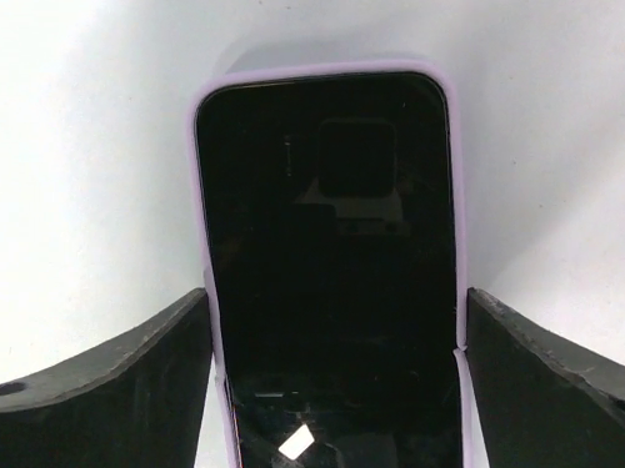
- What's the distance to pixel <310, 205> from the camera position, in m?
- about 0.145 meters
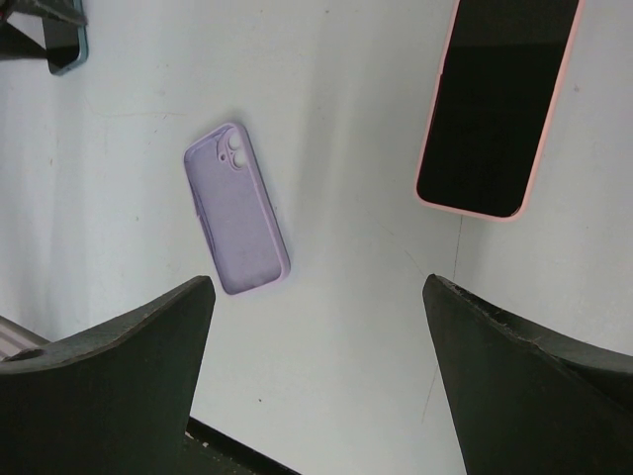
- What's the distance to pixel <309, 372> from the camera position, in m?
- about 0.339 meters
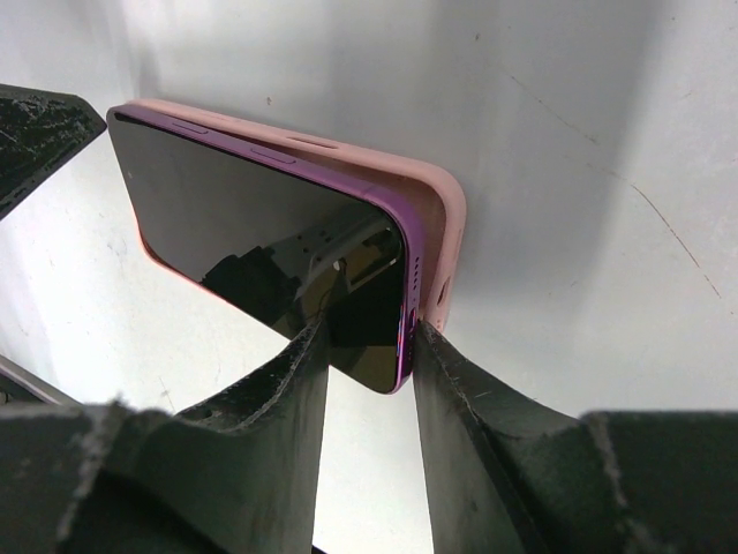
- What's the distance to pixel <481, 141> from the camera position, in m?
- about 0.129 meters
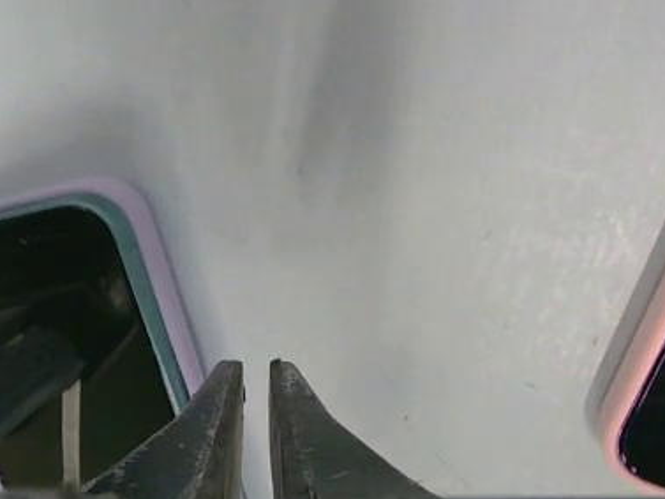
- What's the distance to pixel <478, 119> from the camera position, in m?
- about 0.163 meters
